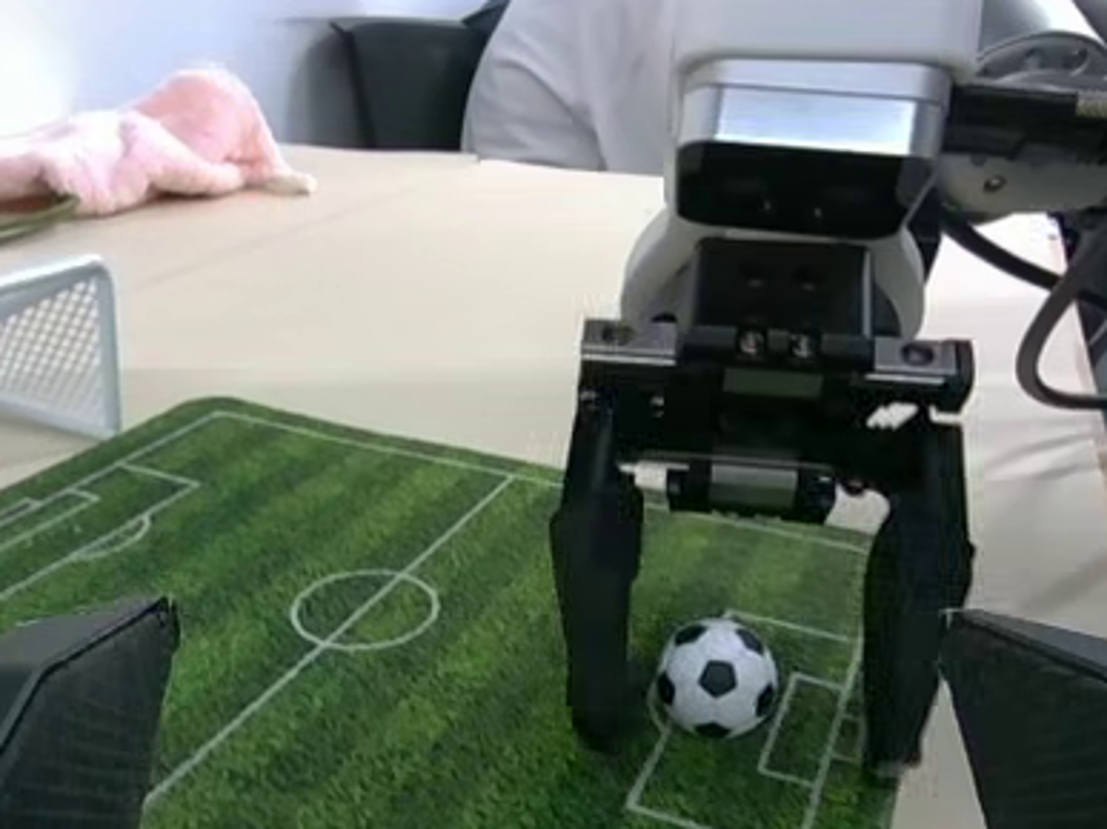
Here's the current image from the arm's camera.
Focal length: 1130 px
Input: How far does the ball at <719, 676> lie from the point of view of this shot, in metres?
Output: 0.216 m
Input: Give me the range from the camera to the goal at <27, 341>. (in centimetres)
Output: 37.6 cm
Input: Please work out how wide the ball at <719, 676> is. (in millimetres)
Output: 23 mm
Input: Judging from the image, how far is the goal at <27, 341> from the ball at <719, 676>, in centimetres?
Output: 27.2 cm
